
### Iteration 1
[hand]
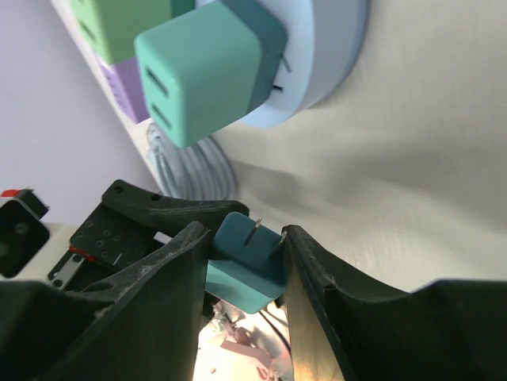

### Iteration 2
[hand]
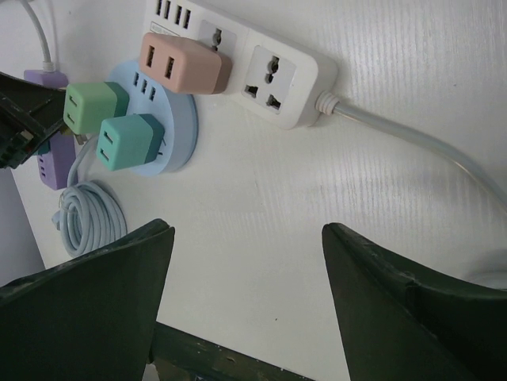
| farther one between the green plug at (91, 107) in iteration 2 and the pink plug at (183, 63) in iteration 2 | the green plug |
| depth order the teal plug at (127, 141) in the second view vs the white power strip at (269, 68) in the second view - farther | the teal plug |
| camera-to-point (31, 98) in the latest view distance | 29.9 cm |
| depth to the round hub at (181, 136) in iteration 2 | 27.4 cm |
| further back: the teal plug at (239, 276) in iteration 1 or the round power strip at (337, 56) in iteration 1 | the teal plug |
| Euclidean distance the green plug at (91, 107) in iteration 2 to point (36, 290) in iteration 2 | 23.8 cm |
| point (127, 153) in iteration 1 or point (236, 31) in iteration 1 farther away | point (127, 153) in iteration 1 |
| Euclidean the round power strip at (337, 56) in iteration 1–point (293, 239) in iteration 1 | 6.7 cm |
